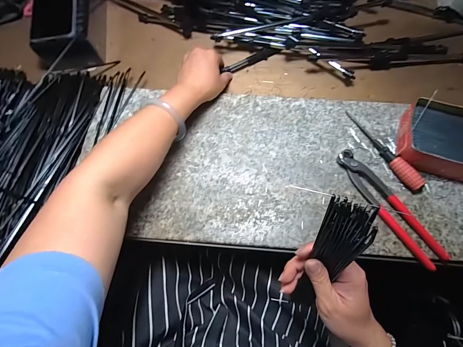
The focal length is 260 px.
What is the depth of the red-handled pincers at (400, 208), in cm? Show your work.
Opposite edges: (343, 150), (444, 261)
True span: about 21.7 cm
Apparent span = sqrt((444 - 343)^2 + (261 - 150)^2) = 150 px
Distance from the camera = focal length * true span / apparent span = 260 * 21.7 / 150 = 37.6 cm
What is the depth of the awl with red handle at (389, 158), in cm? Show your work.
Opposite edges: (345, 112), (422, 189)
True span: about 16.9 cm
Apparent span = sqrt((422 - 345)^2 + (189 - 112)^2) = 109 px
Distance from the camera = focal length * true span / apparent span = 260 * 16.9 / 109 = 40.3 cm
